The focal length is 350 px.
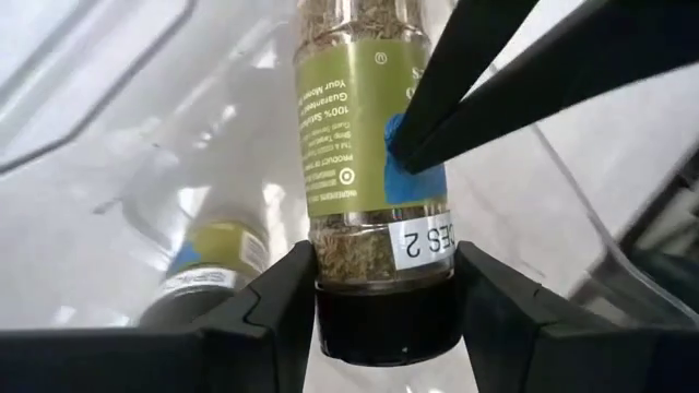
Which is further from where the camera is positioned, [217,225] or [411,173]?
[217,225]

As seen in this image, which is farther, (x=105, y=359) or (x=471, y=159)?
(x=471, y=159)

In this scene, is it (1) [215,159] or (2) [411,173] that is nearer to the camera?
(2) [411,173]

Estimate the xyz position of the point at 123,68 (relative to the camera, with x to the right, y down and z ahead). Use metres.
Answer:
(-0.109, -0.063, 0.167)

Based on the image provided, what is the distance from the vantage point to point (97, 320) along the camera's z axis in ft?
0.65

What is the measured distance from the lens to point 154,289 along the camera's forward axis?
0.20 metres

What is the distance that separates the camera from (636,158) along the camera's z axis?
0.864 ft

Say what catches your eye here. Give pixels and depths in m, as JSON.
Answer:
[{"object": "spice jar", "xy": [355, 120], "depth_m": 0.089}, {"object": "black lid", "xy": [382, 325], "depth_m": 0.087}]

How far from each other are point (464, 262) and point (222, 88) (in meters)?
0.15

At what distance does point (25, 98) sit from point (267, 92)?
10.8cm

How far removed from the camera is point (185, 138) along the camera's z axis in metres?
0.18

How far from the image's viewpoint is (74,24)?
0.517 feet

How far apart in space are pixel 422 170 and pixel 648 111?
0.873ft

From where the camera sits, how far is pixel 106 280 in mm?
192

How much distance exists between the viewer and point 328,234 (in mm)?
93

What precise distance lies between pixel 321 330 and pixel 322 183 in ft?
0.13

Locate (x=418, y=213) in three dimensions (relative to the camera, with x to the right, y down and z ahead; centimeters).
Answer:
(1.7, 0.3, 9.0)

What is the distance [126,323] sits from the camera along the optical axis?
20.1cm
